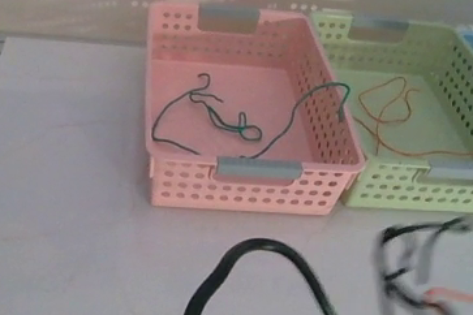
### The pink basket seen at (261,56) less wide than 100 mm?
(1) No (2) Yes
1

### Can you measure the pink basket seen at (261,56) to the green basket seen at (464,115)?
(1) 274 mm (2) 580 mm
1

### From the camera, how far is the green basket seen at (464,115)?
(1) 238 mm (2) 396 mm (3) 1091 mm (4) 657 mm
4

